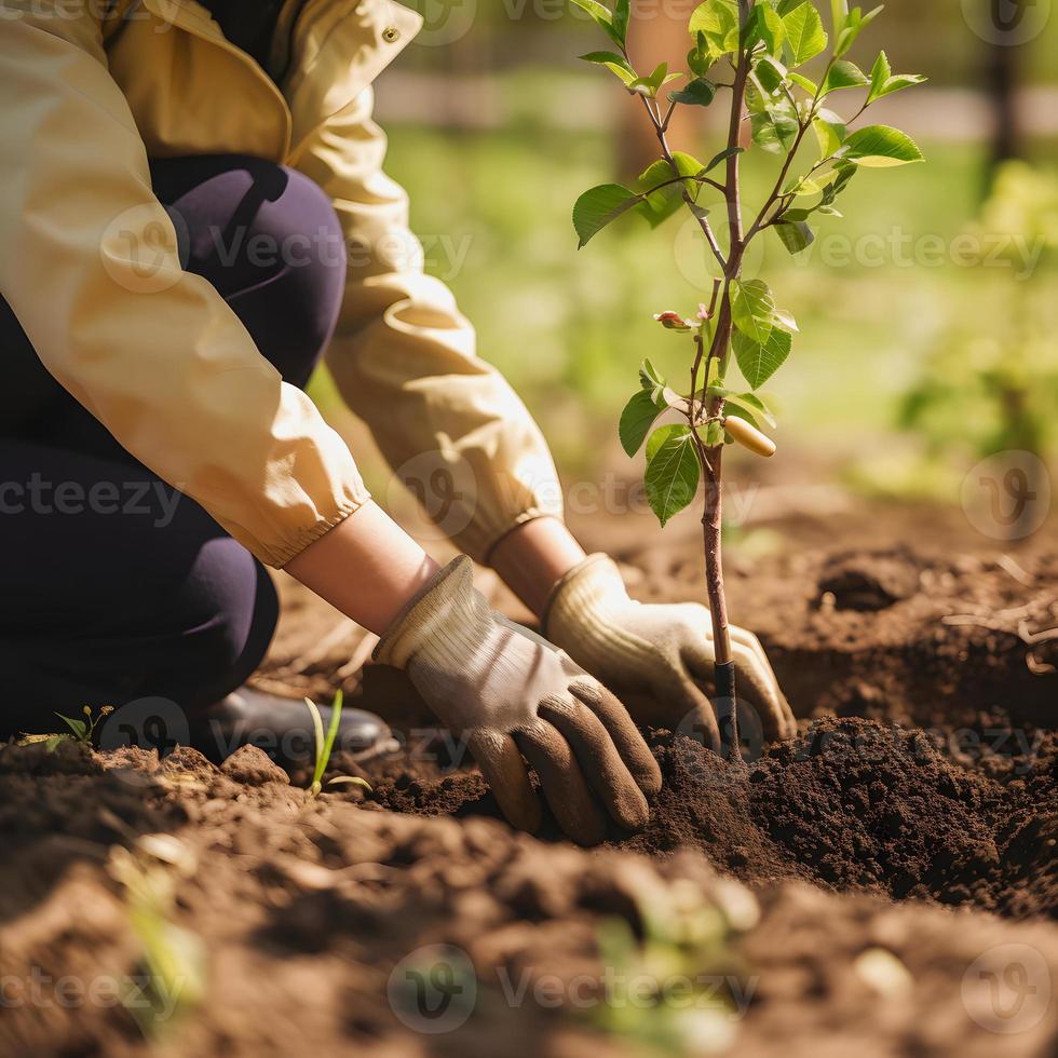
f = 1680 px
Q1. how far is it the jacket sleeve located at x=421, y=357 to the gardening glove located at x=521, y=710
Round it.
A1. 0.3 m.

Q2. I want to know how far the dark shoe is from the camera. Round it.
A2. 1.3 m.

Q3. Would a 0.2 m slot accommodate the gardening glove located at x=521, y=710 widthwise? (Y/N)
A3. Y.

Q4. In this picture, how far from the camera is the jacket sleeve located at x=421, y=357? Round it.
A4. 1.3 m.

